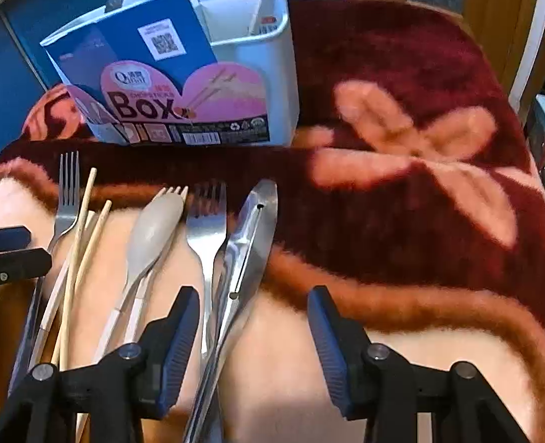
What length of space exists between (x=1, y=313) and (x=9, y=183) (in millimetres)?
156

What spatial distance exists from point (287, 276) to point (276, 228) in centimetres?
2.9

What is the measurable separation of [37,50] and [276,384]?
82.2 centimetres

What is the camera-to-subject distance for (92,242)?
0.18 metres

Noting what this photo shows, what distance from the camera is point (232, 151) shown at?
0.676ft

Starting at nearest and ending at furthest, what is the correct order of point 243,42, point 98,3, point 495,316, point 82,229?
point 495,316 < point 243,42 < point 82,229 < point 98,3

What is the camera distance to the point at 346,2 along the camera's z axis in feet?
1.13

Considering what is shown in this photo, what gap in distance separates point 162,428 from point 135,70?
7.78 inches

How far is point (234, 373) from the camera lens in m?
0.13

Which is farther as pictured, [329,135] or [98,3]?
[98,3]

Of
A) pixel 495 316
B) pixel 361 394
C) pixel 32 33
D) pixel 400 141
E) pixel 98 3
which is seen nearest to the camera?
pixel 361 394

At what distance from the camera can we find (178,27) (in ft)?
0.42

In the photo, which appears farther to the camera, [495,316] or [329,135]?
[329,135]

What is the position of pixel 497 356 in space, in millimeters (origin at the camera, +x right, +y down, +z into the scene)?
(115, 68, 113)

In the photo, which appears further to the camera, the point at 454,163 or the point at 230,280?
the point at 454,163

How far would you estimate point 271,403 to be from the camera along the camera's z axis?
0.12 m

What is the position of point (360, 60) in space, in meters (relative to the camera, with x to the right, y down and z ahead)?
(0.085, -0.150, 0.252)

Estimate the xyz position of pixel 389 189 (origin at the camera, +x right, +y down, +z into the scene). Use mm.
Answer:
(70, -19, 172)

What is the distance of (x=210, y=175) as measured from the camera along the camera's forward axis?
0.20 meters

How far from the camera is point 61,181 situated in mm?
197

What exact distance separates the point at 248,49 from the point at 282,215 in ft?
0.32

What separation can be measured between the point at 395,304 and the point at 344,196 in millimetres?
68

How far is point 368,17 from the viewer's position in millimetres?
309
